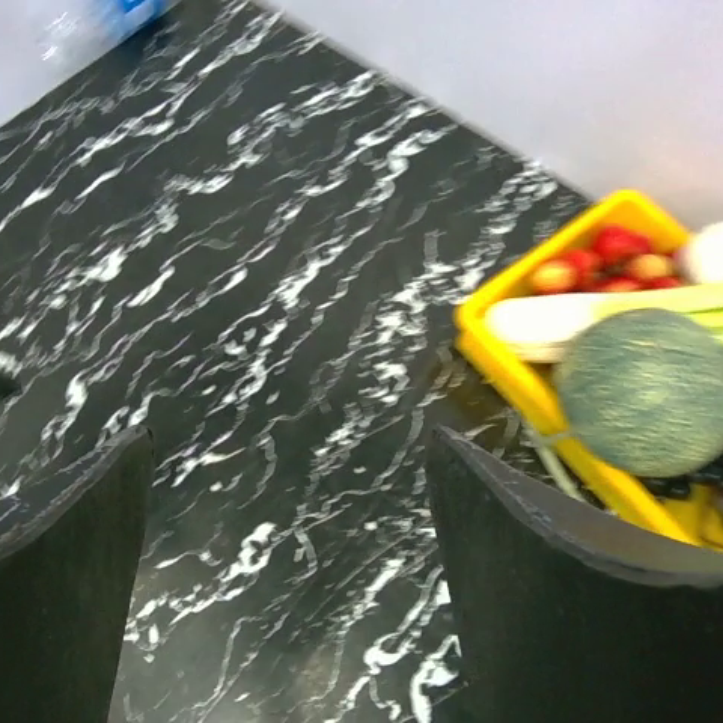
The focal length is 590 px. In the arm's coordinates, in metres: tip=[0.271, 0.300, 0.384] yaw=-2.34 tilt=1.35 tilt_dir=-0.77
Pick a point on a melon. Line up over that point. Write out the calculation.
Melon: at (651, 392)
Going straight down, the gripper lands at: (295, 601)
Offset right in the picture ≈ 0.229 m
Offset up in the picture ≈ 0.105 m
Picture right, in the arm's axes = (cos(yaw), sin(yaw)) = (cos(-2.34), sin(-2.34)) = (-0.696, -0.718)
Picture up, in the arm's axes = (-sin(yaw), cos(yaw)) = (0.718, -0.696)
Move = offset right * picture right + offset up * picture up = 0.229 * (-0.696, -0.718) + 0.105 * (0.718, -0.696) = (-0.084, -0.238) m
Target = tip + move = (0.271, 0.300) + (-0.084, -0.238) = (0.187, 0.062) m
Distance to move = sqrt((-0.084)^2 + (-0.238)^2) = 0.252 m
Lined up to begin with (within 0.02 m)? 0.252 >= 0.02, so no
